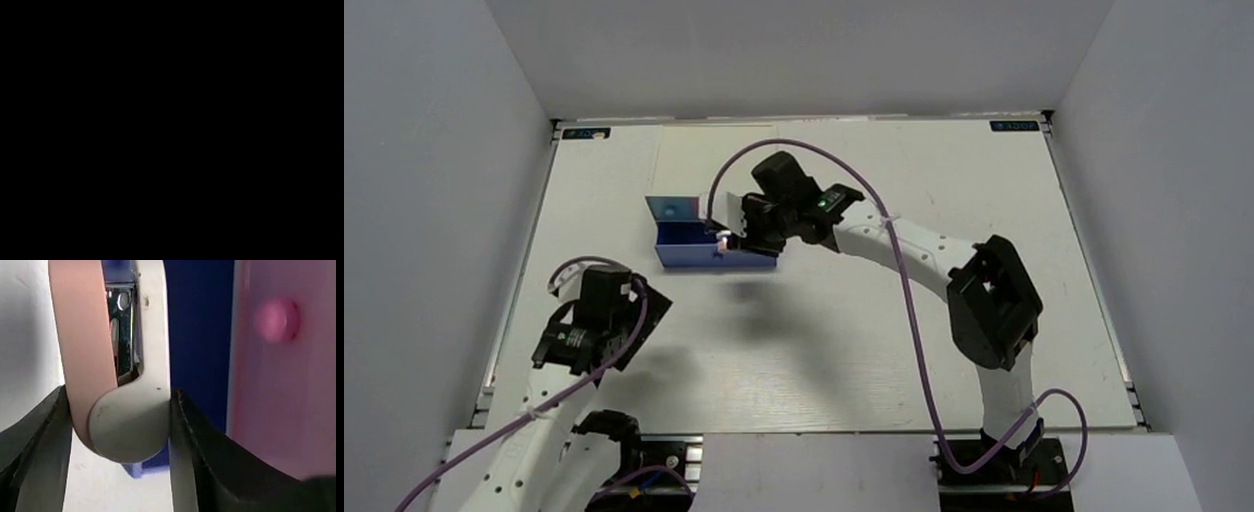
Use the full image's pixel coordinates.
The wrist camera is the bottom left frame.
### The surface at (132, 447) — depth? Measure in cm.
13.6 centimetres.

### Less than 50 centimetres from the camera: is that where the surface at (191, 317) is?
Yes.

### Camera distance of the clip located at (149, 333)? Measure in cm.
12.5 centimetres.

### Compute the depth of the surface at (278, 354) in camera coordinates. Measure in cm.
17.9 centimetres.

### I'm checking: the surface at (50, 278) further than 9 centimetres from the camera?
Yes.

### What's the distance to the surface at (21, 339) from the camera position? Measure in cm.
24.8 centimetres.

